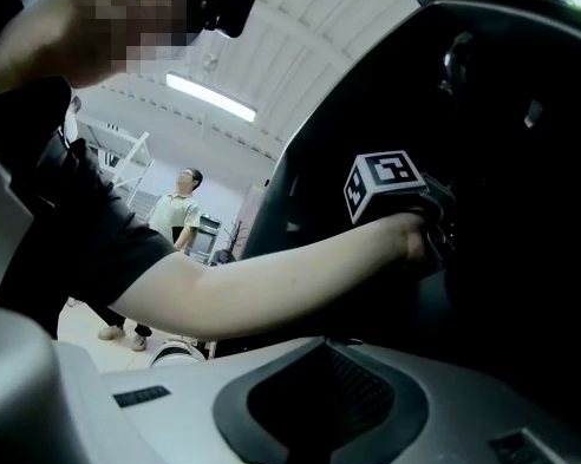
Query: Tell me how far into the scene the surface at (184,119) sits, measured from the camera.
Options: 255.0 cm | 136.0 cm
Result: 255.0 cm
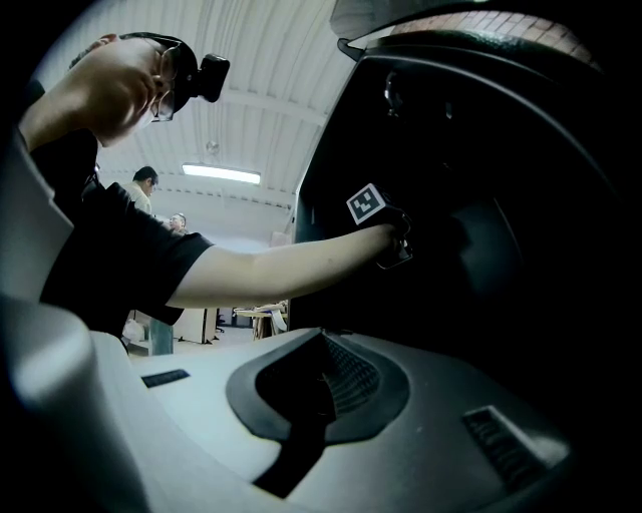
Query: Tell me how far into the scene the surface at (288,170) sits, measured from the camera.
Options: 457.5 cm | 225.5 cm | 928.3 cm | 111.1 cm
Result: 225.5 cm
